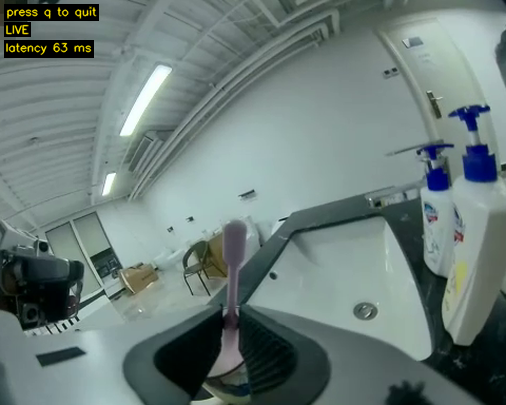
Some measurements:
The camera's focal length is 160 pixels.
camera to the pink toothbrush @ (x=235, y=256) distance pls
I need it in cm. Approximately 10 centimeters
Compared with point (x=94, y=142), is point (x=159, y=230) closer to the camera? No
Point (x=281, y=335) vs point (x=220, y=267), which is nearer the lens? Point (x=281, y=335)
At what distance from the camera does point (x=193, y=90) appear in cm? Approximately 213 centimeters
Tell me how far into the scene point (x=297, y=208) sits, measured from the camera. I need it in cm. Approximately 238 centimeters
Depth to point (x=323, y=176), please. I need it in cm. Approximately 211 centimeters
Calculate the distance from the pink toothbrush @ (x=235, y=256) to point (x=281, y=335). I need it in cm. Approximately 5 centimeters
